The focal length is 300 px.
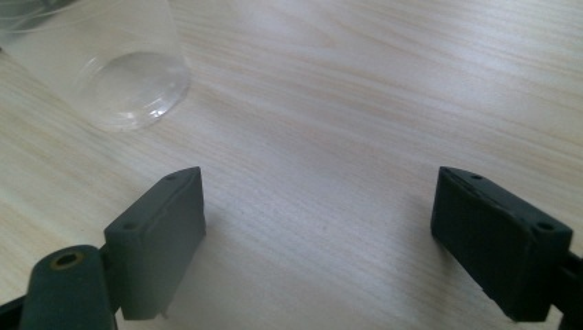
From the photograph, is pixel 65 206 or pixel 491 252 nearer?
pixel 491 252

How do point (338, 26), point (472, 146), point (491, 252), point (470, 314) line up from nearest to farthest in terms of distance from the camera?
point (491, 252) → point (470, 314) → point (472, 146) → point (338, 26)

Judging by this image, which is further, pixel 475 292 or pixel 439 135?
pixel 439 135

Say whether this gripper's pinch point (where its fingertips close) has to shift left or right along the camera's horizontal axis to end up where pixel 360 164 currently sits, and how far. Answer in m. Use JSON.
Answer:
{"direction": "right", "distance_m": 0.018}

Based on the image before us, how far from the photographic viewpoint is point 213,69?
140mm

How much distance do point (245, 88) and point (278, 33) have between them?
0.040 m

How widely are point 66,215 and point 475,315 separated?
5.49 inches

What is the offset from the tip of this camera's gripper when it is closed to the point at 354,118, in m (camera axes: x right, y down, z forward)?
(0.018, -0.026, 0.013)

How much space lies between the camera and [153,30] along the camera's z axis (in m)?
0.130

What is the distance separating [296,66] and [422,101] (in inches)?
2.32

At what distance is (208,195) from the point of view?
0.109m

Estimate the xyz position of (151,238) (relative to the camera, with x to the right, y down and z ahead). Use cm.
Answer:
(-2.8, 1.5, 6.1)

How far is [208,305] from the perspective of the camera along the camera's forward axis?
92 millimetres

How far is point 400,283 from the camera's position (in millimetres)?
94

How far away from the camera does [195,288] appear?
94 mm

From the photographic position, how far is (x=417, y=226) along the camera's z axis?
0.103 metres

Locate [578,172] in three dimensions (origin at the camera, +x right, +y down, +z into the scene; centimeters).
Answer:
(10.8, 0.3, 11.2)

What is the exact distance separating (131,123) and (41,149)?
1.42 inches

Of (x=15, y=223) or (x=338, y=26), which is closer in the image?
(x=15, y=223)

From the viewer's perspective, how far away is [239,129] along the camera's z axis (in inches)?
4.86

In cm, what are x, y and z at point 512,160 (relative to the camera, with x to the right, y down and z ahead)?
(8.6, -0.2, 11.5)

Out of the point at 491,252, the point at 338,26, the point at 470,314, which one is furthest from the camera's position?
the point at 338,26

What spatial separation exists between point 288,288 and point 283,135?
0.058 meters

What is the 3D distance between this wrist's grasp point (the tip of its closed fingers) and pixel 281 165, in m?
0.014

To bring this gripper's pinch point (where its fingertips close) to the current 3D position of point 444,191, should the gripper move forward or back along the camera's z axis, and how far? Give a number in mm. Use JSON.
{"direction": "back", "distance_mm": 31}

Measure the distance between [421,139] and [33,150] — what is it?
0.156 meters

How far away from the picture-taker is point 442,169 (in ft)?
0.274
